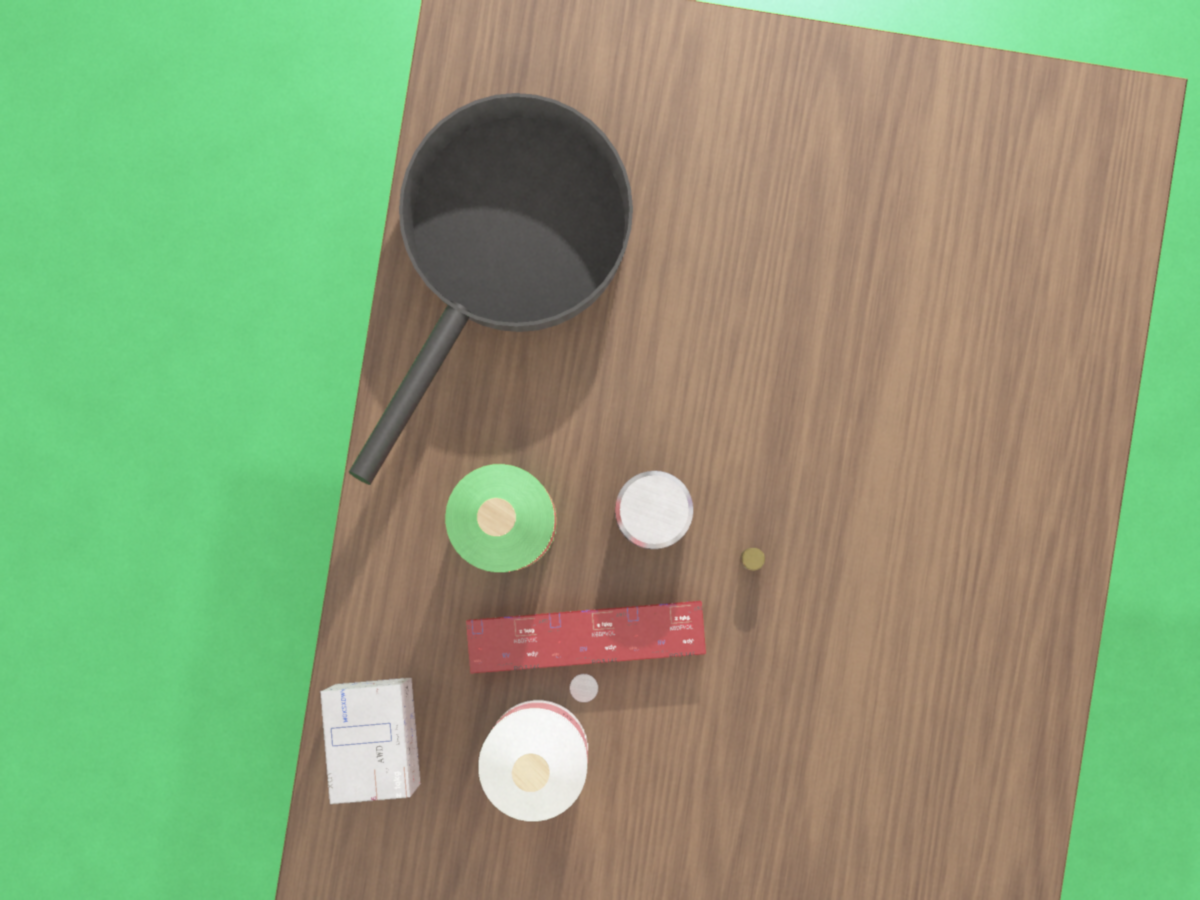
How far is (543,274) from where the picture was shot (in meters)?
2.933

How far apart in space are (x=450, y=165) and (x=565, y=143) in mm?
104

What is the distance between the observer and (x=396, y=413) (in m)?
2.799

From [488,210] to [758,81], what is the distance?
266 millimetres

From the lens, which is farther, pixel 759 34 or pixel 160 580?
pixel 160 580

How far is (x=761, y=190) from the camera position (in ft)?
9.643

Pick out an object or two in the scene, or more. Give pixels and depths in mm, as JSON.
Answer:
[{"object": "pot", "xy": [505, 230], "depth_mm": 2934}, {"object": "box", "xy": [370, 740], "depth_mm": 2763}]

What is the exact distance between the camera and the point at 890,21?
375.5cm

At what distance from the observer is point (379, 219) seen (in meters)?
3.748

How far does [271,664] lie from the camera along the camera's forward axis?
12.243ft

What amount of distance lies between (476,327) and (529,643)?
28.6cm

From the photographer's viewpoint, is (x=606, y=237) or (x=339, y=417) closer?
(x=606, y=237)

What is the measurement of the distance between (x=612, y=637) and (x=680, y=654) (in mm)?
61

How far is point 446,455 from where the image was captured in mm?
2932

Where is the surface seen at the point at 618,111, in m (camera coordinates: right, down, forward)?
(0.016, -0.301, 2.942)

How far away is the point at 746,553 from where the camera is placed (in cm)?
287.7

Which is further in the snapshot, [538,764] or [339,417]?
[339,417]

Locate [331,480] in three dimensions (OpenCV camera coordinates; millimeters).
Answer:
(-304, 34, 3738)
